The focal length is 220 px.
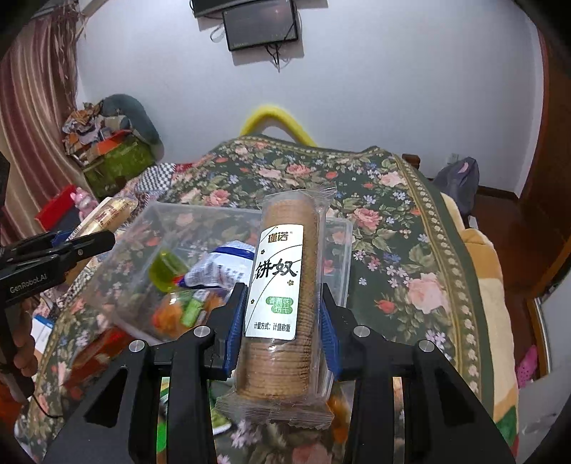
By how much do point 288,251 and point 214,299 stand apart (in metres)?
0.111

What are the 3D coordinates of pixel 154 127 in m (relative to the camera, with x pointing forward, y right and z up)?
(1.287, -0.910, 0.796)

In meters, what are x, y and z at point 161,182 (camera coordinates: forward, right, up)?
(0.829, -0.501, 0.230)

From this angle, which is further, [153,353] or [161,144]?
[161,144]

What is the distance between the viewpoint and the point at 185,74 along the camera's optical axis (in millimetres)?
1039

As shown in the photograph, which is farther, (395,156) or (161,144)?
(161,144)

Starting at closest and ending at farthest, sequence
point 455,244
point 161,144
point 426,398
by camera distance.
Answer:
point 426,398, point 455,244, point 161,144

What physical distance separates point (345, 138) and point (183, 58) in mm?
1178

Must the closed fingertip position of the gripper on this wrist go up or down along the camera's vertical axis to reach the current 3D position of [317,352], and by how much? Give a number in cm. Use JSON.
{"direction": "down", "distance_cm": 1.9}

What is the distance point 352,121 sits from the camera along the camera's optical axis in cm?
113.9

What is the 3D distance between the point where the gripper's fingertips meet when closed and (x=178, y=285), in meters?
0.122

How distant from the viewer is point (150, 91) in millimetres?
1120

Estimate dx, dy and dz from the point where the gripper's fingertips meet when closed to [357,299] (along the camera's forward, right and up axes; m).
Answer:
(0.088, 0.082, -0.030)

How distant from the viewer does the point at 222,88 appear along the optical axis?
1.105 meters

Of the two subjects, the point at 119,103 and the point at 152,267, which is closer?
the point at 152,267

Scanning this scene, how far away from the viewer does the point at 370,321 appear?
0.197 metres

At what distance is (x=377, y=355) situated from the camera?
0.199ft

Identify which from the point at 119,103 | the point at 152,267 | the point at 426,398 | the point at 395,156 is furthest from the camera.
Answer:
the point at 119,103

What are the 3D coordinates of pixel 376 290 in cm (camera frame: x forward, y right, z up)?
(22.2, 10.8, -6.0)

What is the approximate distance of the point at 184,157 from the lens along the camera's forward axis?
4.903ft

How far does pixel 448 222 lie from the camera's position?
276 mm

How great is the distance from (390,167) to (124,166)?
156.3 centimetres

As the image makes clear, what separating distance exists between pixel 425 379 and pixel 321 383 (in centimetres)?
6.3

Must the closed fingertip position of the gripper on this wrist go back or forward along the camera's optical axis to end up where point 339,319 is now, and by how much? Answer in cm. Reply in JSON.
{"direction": "back", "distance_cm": 4.4}

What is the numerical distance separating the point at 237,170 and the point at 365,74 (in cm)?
105.9

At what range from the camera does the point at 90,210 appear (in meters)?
0.737

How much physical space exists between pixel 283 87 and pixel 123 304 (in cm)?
129.1
